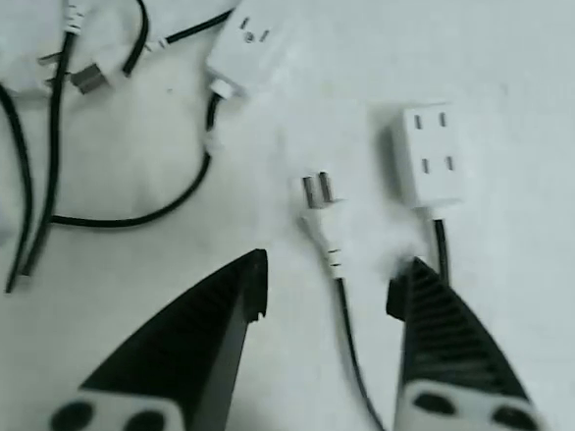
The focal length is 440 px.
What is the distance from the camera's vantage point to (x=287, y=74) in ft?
0.800

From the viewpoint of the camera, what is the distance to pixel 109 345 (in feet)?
0.746

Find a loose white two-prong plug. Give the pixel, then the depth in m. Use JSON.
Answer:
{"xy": [320, 204], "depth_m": 0.234}

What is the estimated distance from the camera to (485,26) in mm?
244

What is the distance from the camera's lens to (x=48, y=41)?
0.250 metres

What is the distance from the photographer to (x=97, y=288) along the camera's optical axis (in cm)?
23.2

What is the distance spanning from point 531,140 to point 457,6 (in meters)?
0.086

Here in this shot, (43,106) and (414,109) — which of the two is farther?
(43,106)

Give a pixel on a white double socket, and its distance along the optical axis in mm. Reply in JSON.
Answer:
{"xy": [426, 154], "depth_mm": 216}

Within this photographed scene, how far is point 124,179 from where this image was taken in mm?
239

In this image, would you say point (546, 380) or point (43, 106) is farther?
point (43, 106)

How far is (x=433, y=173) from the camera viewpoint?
0.216 metres

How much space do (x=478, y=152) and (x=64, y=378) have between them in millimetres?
243

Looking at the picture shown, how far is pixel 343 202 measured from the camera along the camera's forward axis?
9.19 inches

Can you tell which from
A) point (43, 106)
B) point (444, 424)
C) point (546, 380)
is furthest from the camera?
point (43, 106)

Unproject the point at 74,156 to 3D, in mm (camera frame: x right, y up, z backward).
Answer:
(-115, 32, -241)

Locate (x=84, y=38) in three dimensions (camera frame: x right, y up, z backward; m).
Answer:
(-0.113, 0.099, -0.250)

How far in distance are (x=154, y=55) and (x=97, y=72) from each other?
32 mm

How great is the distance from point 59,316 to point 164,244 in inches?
2.51
